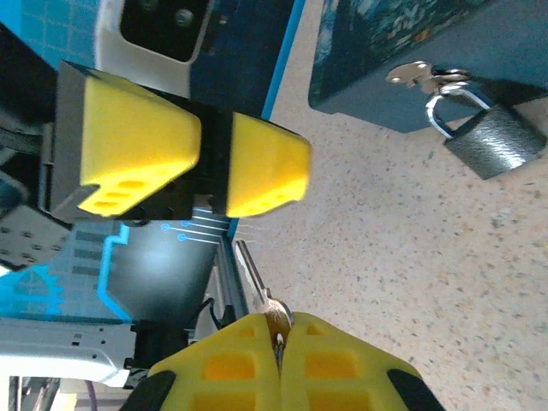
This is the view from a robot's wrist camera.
Prompt: Using depth, how far is pixel (534, 119) from pixel (458, 50)? Report lengths in metres. No need to be exact.
Response: Somewhere around 0.06 m.

Prompt: pixel (534, 119) further than 0.064 m from cam
Reply YES or NO.
Response: YES

Prompt: Is pixel (331, 39) farther from the camera than pixel (458, 50), or is it the other way around?
Response: I think pixel (331, 39).

